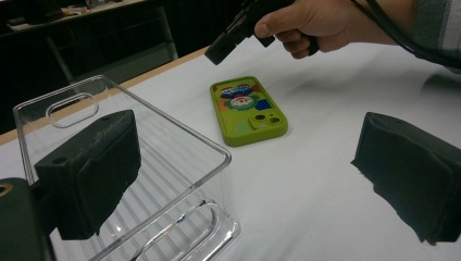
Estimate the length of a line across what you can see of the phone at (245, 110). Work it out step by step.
Physical size ≈ 7.5 cm
Edges: (218, 118), (274, 102)
Size in the image = √((274 − 218)² + (118 − 102)²) = 58 px
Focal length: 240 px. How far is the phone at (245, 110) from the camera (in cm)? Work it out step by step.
Distance from the camera = focal length × physical size ÷ size in the image = 240 × 7.5 ÷ 58 = 31.0 cm
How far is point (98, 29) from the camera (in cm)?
159.4
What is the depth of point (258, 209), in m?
0.19
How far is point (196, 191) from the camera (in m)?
0.12
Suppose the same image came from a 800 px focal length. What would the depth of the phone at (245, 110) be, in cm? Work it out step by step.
Distance from the camera = focal length × physical size ÷ size in the image = 800 × 7.5 ÷ 58 = 103.4 cm
